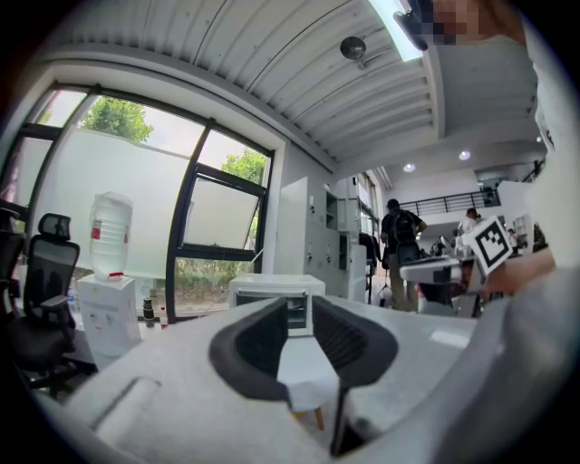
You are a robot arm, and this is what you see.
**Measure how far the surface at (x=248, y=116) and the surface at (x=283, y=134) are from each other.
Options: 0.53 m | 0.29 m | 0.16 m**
0.53 m

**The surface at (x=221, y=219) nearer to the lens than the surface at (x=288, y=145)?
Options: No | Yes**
Yes

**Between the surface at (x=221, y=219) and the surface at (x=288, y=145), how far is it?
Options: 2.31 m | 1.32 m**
1.32 m

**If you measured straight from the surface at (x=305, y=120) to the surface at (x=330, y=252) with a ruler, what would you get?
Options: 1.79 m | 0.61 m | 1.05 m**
1.79 m

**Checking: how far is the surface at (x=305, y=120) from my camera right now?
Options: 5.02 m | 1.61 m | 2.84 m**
1.61 m

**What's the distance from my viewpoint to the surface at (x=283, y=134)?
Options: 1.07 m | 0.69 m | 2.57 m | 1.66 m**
1.66 m

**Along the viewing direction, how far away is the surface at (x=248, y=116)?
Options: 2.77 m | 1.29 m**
1.29 m

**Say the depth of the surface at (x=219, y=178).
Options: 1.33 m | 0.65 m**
1.33 m

